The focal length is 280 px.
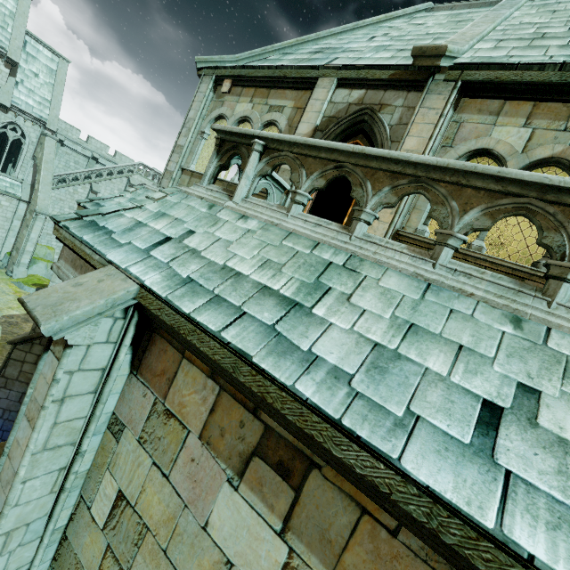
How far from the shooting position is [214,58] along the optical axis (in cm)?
891

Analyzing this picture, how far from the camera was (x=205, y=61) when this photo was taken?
8891 millimetres

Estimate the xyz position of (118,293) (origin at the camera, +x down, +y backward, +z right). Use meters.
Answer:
(0.10, -3.23, -1.88)

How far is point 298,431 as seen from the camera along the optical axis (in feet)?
7.73

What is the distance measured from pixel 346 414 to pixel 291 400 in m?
0.45

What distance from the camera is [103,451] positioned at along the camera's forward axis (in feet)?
12.4

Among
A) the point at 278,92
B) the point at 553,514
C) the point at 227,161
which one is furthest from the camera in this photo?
the point at 278,92

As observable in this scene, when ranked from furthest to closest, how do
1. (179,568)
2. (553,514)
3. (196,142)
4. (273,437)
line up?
(196,142)
(179,568)
(273,437)
(553,514)

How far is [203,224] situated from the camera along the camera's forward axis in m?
4.14

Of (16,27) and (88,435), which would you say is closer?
(88,435)

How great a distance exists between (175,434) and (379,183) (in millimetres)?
3790

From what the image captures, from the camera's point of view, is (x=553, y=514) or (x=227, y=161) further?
(x=227, y=161)

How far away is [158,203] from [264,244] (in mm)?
2355

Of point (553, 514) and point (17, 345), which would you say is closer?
point (553, 514)

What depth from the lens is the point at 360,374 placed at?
227cm

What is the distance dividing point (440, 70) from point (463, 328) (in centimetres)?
556

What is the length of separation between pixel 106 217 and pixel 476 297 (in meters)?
5.23

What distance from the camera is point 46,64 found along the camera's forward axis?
80.2 ft

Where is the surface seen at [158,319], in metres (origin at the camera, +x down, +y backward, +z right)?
(0.39, -3.26, -1.44)

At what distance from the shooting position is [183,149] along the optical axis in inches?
349

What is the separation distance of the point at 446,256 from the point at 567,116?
403 centimetres

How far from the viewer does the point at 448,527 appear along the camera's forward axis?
1.67 metres

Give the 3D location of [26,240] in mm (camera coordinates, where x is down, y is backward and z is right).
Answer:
(-3517, -22734, -20639)
